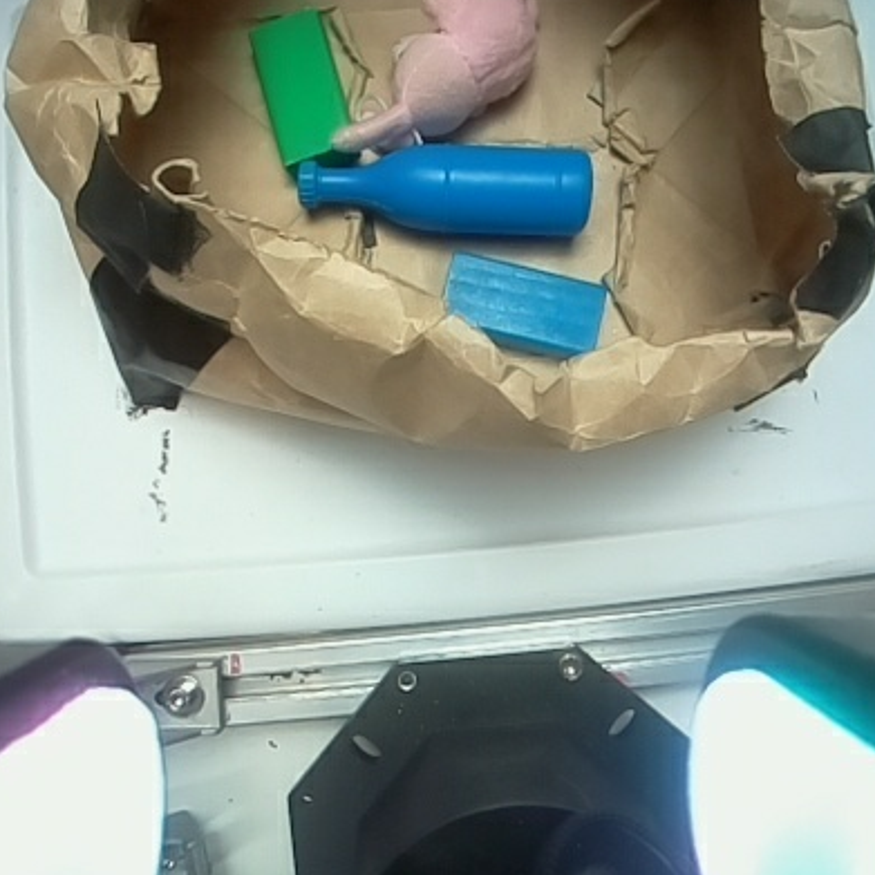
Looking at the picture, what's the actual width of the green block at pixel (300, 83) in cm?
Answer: Around 3.2 cm.
